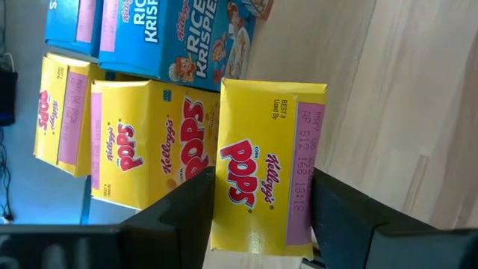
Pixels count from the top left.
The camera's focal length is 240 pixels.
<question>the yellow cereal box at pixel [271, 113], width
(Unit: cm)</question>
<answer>4 centimetres</answer>
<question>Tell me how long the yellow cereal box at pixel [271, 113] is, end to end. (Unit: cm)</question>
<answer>7 centimetres</answer>
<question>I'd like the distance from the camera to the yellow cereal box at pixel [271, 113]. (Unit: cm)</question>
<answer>9 centimetres</answer>
